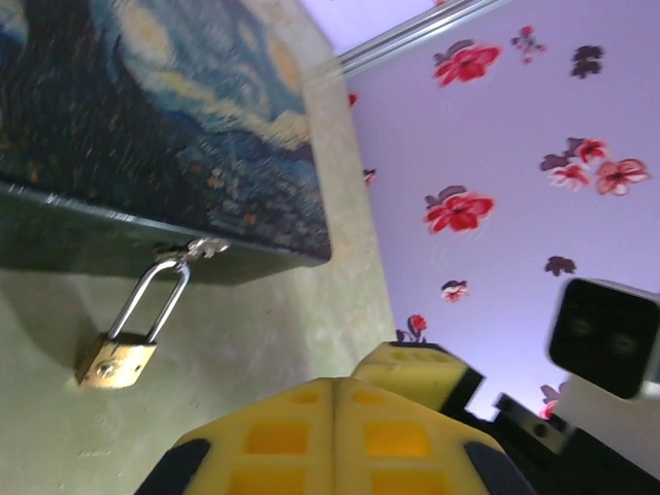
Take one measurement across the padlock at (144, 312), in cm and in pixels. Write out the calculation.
Physical span ≈ 7.3 cm
Opposite edges: (99, 386), (178, 260)
Span in pixels = √((178 - 99)² + (386 - 260)²) = 149 px
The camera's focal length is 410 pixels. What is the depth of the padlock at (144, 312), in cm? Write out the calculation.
Distance from the camera = focal length · physical span / span in pixels = 410 · 7.3 / 149 = 20.1 cm
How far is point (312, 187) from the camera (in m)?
0.294
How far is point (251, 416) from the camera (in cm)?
7.2
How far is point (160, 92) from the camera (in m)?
0.176
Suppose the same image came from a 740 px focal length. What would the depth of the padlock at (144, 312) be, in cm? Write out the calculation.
Distance from the camera = focal length · physical span / span in pixels = 740 · 7.3 / 149 = 36.3 cm
